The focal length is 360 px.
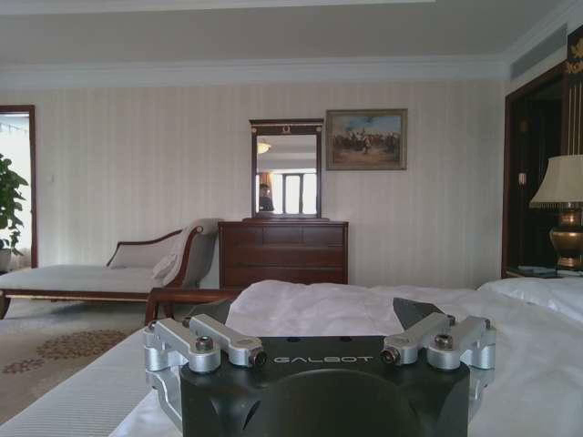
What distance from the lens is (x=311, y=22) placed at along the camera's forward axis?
9.364ft

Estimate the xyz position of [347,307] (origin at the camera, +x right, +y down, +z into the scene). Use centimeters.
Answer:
(18.9, 29.0, 124.3)

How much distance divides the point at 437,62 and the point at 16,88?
4.346 metres

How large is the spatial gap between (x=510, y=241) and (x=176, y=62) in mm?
3722

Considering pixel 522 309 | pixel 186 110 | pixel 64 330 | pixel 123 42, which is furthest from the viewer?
pixel 186 110

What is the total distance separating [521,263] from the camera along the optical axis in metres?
3.357

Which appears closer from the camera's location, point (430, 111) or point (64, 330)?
point (64, 330)

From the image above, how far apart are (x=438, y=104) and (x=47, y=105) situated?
4.021 metres

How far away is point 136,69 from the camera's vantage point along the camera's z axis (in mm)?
3672

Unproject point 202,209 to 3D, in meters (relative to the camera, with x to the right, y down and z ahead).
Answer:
(-0.925, -0.140, 3.683)

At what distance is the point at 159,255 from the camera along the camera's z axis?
3.585 m

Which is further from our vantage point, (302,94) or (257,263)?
(302,94)

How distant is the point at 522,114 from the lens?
329.6 cm

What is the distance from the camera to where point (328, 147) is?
3.583 m

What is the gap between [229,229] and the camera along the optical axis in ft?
10.466

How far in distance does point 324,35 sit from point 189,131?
1606mm

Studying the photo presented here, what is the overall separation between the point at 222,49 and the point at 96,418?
3241 millimetres

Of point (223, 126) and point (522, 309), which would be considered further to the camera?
point (223, 126)

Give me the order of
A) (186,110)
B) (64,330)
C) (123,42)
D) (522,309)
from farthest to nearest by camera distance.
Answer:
(186,110) > (123,42) > (64,330) > (522,309)

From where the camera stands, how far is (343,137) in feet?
11.719

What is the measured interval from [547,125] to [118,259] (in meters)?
4.252

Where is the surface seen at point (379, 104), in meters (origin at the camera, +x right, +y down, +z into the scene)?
(0.858, -1.185, 3.556)

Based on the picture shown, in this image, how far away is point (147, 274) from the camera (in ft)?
10.450
